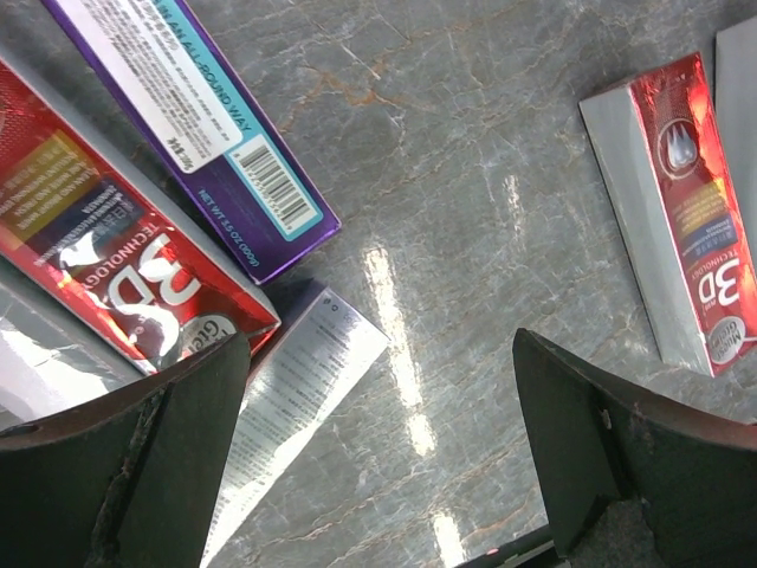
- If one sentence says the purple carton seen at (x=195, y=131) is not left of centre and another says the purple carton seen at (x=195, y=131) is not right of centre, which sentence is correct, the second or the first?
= the second
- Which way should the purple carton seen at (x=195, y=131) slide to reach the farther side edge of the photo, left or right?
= right
